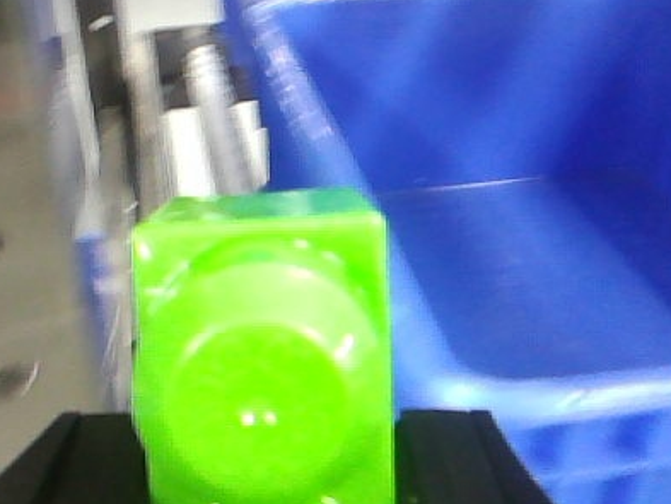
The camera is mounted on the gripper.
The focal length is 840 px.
> the depth at pixel 647,400 in cm? Leave out the unit.
25
> 18 centimeters: is the bright green plastic brick @ 260,369 farther than that from the camera? Reply YES or NO.
NO.
> Which is more close to camera, pixel 33,192 or pixel 315,463?
pixel 315,463
> depth from camera for pixel 245,480
Give it in cm. Leave out the unit.
10
> Please compare pixel 625,301 and pixel 540,106 and say which is nearer to the camera.
pixel 625,301
> From the camera, how far is pixel 0,128 in cm? Leave out the unit.
21
> What's the distance between the bright green plastic brick @ 260,369 and pixel 625,301 in cm? Leave out the unit.
49
> From pixel 647,400, how far is pixel 315,463 in cm? Leave out the unit.
17
